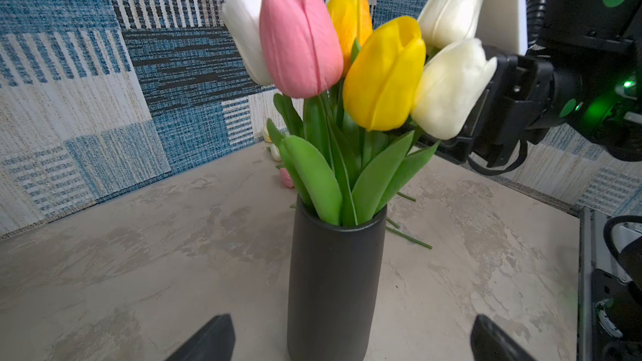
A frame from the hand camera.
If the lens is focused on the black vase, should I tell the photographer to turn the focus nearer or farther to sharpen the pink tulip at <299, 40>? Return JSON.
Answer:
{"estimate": "nearer"}
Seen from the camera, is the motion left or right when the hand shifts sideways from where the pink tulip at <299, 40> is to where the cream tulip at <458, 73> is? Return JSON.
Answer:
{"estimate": "right"}
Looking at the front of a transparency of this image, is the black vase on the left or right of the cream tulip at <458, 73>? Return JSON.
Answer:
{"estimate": "left"}
